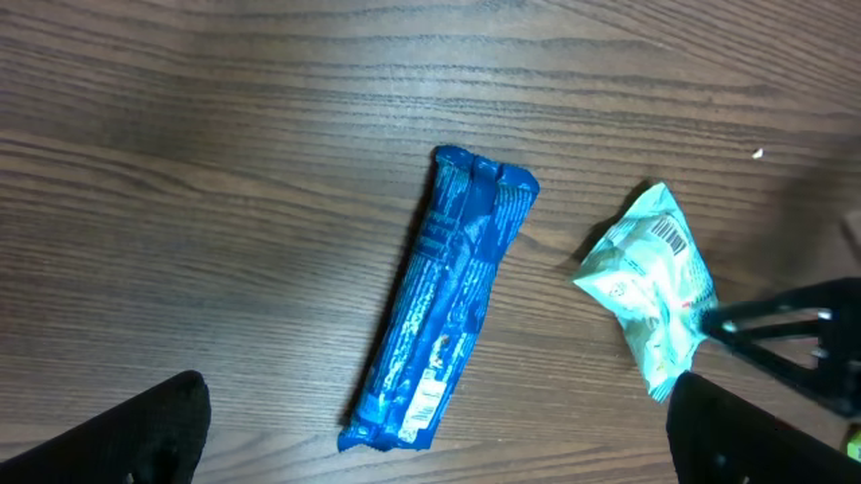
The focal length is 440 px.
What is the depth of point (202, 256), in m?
0.23
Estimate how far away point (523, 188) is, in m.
0.24
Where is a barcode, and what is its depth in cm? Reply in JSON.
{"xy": [665, 230], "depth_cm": 27.1}
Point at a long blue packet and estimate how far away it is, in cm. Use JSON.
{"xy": [486, 190], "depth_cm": 23.6}
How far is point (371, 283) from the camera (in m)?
0.26
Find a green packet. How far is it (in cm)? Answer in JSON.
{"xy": [643, 274], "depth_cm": 26.7}
